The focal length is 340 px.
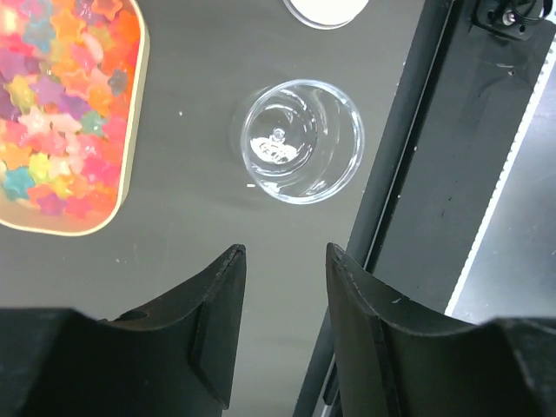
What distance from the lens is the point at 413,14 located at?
12.51 inches

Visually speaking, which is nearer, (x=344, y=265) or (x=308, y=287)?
(x=344, y=265)

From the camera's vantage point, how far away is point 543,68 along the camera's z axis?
35.8 cm

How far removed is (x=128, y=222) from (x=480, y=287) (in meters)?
0.42

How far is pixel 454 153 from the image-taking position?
1.190ft

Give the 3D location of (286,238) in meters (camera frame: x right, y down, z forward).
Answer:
(0.004, 0.030, 0.351)

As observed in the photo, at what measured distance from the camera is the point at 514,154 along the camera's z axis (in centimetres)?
38.1

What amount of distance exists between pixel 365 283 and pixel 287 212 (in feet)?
0.81

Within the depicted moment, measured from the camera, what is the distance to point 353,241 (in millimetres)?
373

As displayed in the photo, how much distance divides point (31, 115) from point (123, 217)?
10.5cm

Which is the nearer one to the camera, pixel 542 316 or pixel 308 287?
pixel 308 287

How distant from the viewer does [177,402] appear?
6.8 cm

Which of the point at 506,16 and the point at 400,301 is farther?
the point at 506,16

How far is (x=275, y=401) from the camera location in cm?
40.8

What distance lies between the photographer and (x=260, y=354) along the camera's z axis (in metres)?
0.38

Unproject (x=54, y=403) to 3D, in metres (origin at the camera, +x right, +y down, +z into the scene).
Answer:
(-0.023, 0.020, 0.034)

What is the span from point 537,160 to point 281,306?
0.34m
